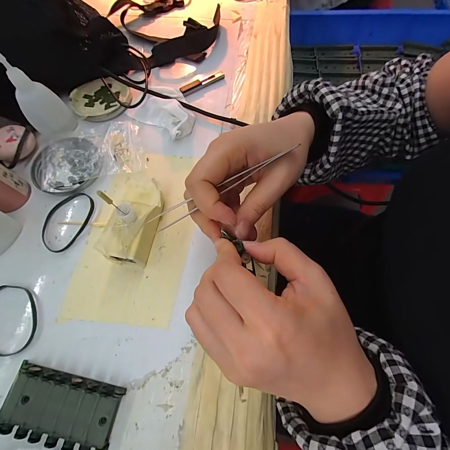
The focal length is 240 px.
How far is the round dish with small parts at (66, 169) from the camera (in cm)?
28.1
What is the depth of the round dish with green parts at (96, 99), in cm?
32.8
